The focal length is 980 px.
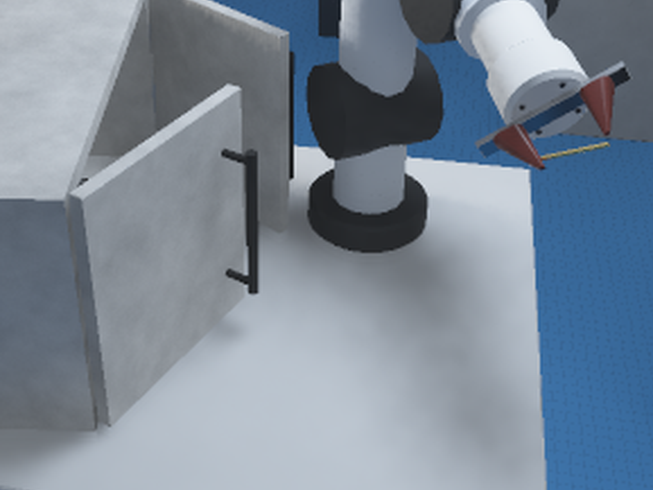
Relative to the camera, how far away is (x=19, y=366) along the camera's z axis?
0.813 meters

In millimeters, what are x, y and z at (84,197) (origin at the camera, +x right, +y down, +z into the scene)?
(-180, -35, 716)

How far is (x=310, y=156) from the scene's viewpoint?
1225 millimetres

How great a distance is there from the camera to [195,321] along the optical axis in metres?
0.930

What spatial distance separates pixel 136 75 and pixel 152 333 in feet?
1.228

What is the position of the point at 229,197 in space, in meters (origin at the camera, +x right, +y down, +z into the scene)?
(-0.091, -0.044, 0.907)

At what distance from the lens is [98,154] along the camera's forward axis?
1.179 metres

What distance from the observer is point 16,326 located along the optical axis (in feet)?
2.579

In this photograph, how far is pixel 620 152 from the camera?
9.113 feet

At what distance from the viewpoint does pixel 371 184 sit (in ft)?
3.437

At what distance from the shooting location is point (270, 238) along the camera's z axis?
1089 millimetres

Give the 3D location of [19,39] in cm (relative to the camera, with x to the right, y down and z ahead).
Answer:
(-30.2, -20.1, 92.6)

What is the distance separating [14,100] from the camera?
829 millimetres

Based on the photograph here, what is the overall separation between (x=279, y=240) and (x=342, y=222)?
0.254ft
